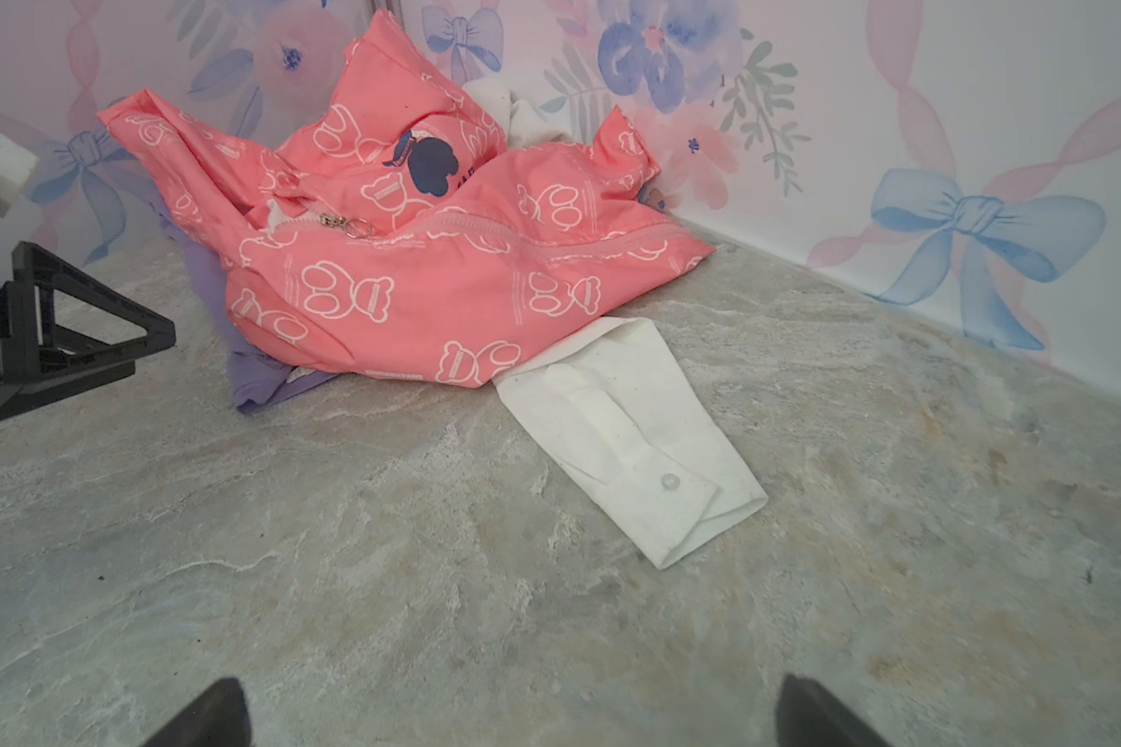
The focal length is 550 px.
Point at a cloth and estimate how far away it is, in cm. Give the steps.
Position in the image: (603, 400)
Opposite edges: (563, 340), (699, 545)
Size in the image = sqrt((699 - 563)**2 + (545 - 340)**2) = 246 px
Actual size ~ 17.5 cm
Distance from the camera = focal length * actual size / size in the image = 550 * 17.5 / 246 = 39.1 cm
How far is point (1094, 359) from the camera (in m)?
0.426
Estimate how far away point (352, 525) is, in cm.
36.4
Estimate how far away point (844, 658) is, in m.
0.301
